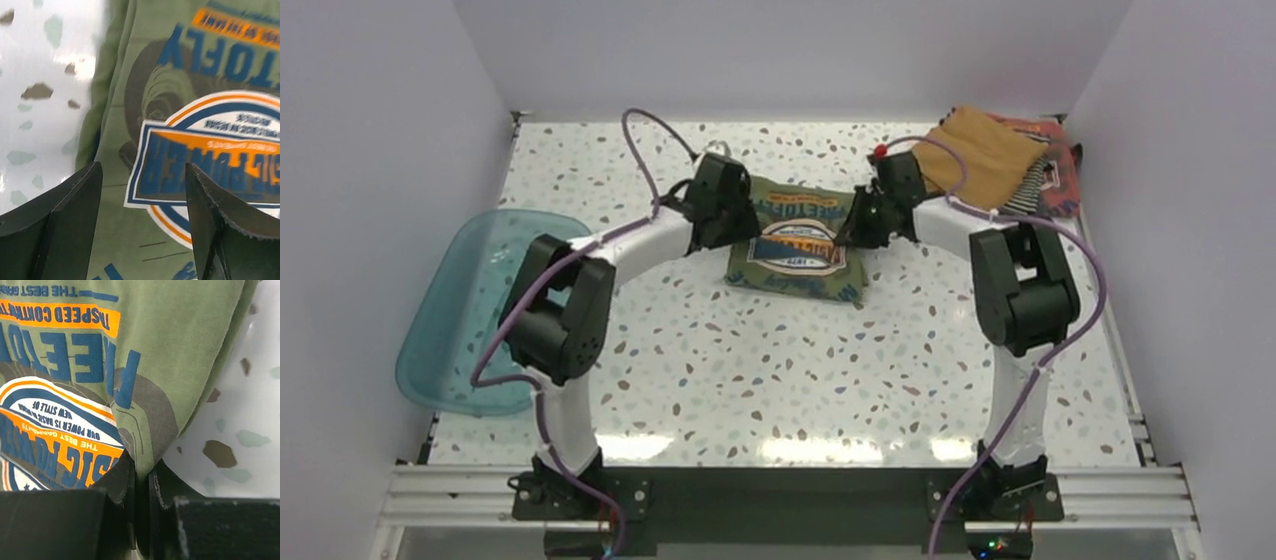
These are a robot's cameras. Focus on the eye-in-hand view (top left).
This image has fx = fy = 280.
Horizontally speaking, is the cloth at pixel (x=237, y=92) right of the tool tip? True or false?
True
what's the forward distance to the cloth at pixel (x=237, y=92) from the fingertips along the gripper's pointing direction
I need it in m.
0.073 meters
